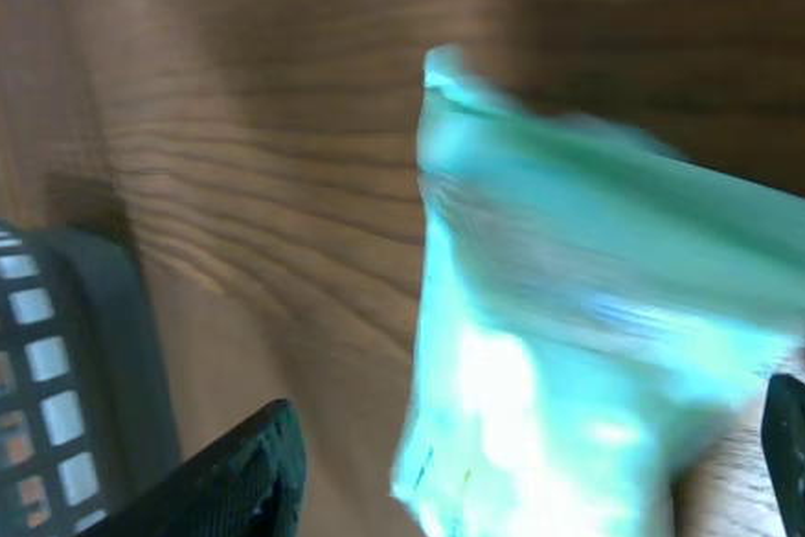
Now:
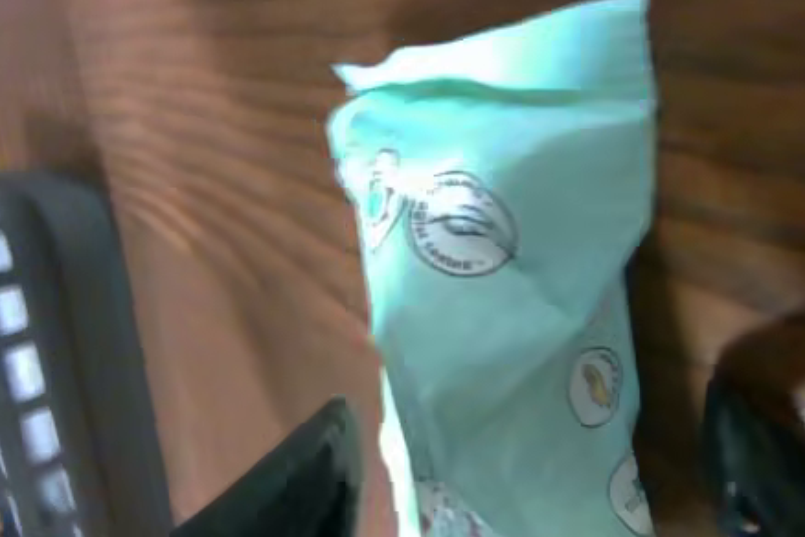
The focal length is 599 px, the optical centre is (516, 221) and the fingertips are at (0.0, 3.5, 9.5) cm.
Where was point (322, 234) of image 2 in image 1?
[352, 264]
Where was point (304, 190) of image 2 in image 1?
[333, 226]
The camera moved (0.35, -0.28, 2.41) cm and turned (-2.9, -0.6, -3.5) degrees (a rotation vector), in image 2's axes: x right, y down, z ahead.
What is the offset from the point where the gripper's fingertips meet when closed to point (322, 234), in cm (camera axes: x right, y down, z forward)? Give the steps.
Match in image 1: (352, 264)
Lens distortion: small
With the camera's turn undone = (352, 264) rotated by (2.9, 0.6, 3.5) degrees = (358, 224)
Parallax in x = 358 - 322 = 36 px
Pixels from centre = 358 - 516 = -158 px
Depth = (focal length * move right - pixels from centre * move ahead) / parallax = (599 * 0.35 - (-158) * 2.41) / 36 = (209.65 - (-380.78)) / 36 = 590.43 / 36 = 16.4 cm
Right of the camera = (x - centre x) * depth / focal length = (322 - 516) * 16.4 / 599 = -5.3 cm
Down from the camera = (y - centre y) * depth / focal length = (234 - 221) * 16.4 / 599 = 0.4 cm
From the fingertips = (right, down, depth) - fingertips = (-5.3, 0.4, 16.4) - (0.0, 3.5, 9.5) = (-5.3, -3.1, 6.9) cm
Between the fingers? no
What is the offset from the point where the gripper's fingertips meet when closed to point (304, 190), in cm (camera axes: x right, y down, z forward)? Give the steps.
Match in image 1: (333, 226)
Lens distortion: small
With the camera's turn undone = (333, 226) rotated by (2.9, 0.6, 3.5) degrees = (341, 185)
Parallax in x = 341 - 304 = 37 px
Pixels from centre = 341 - 516 = -175 px
Depth = (focal length * move right - pixels from centre * move ahead) / parallax = (599 * 0.35 - (-175) * 2.41) / 37 = (209.65 - (-421.75)) / 37 = 631.4 / 37 = 17.1 cm
Right of the camera = (x - centre x) * depth / focal length = (304 - 516) * 17.1 / 599 = -6.1 cm
Down from the camera = (y - centre y) * depth / focal length = (190 - 221) * 17.1 / 599 = -0.9 cm
From the fingertips = (right, down, depth) - fingertips = (-6.1, -0.9, 17.1) - (0.0, 3.5, 9.5) = (-6.1, -4.4, 7.6) cm
Between the fingers? no
